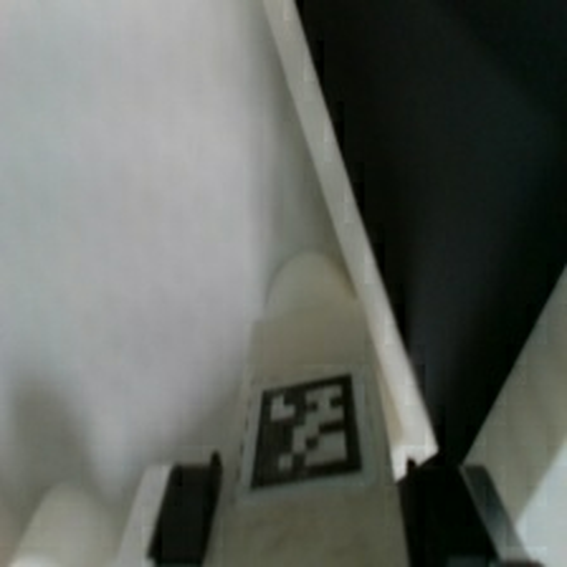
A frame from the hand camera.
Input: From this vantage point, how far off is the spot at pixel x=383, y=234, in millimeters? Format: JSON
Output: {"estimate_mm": 129}
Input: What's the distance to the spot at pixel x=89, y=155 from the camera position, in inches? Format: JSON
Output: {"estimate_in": 5.2}
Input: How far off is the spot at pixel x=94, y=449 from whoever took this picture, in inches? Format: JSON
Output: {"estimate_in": 5.8}
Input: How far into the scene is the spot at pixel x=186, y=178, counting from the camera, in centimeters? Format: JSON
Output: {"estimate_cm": 13.2}
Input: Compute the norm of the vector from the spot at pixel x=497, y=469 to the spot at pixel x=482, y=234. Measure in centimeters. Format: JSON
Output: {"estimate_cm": 4.0}
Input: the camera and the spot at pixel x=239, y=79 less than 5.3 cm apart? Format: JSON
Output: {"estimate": false}
